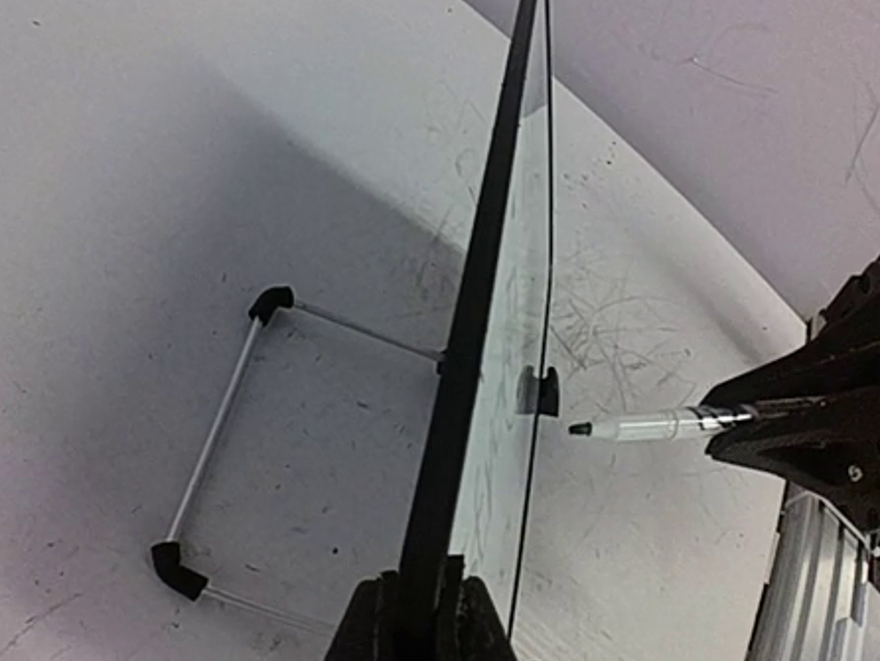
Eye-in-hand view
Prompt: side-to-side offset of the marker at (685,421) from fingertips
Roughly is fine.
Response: Right 3 inches

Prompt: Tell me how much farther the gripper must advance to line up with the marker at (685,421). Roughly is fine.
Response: 4 inches

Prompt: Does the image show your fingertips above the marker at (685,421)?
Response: No

